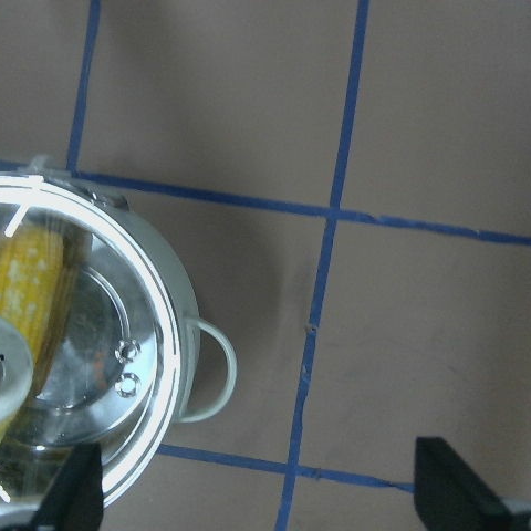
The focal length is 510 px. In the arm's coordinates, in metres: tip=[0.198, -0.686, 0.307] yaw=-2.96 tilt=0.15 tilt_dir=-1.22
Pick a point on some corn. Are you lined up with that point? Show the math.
Corn: at (27, 260)
Where the gripper would land: (241, 342)
Offset right in the image ≈ -0.157 m
Offset up in the image ≈ 0.075 m
Image right, in the arm's axes = (cos(yaw), sin(yaw)) = (cos(-2.96), sin(-2.96)) = (-0.984, -0.181)
Image up, in the arm's axes = (-sin(yaw), cos(yaw)) = (0.181, -0.984)
Move = offset right × image right + offset up × image up = -0.157 × (-0.984, -0.181) + 0.075 × (0.181, -0.984) = (0.168, -0.045) m
Goal = tip + move = (0.198, -0.686) + (0.168, -0.045) = (0.366, -0.731) m
Distance to move = √(0.168² + (-0.045)²) = 0.174 m
Lined up (within 0.02 m)? 0.174 ≥ 0.02, so no
